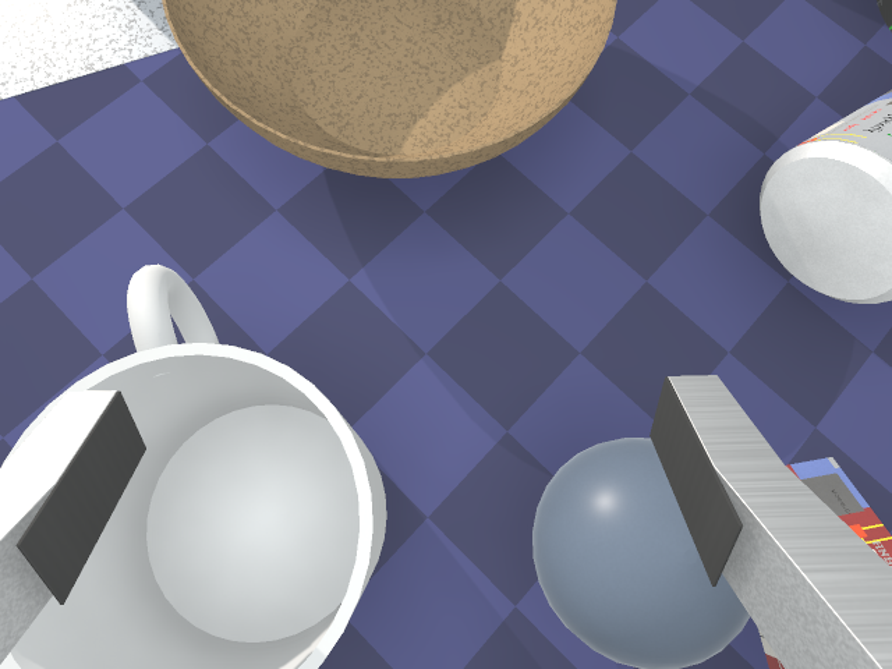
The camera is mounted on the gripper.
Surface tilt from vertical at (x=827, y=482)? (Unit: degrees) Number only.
61

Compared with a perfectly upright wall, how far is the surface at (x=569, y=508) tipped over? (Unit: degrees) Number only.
28

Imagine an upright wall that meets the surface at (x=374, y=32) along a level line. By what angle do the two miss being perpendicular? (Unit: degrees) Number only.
0

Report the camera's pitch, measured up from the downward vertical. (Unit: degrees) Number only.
16

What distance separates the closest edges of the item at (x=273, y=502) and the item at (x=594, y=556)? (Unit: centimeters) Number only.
4.7

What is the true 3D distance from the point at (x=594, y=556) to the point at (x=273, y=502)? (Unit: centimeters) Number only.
11.2

